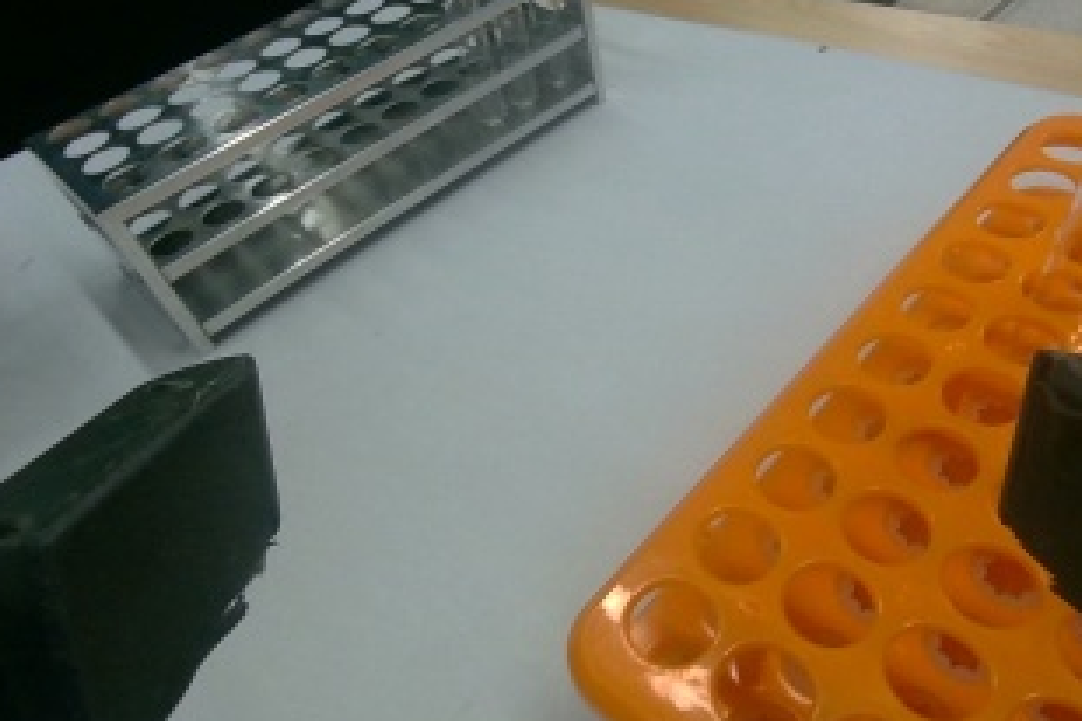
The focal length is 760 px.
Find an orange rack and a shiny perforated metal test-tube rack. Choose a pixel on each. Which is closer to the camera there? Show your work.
Orange rack: at (835, 656), depth ≈ 14.5 cm
Shiny perforated metal test-tube rack: at (236, 169), depth ≈ 31.3 cm
Comparison: 14.5 < 31.3
Closer to the camera: orange rack
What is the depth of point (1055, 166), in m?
0.234
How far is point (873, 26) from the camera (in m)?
0.462
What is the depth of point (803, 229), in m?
0.309
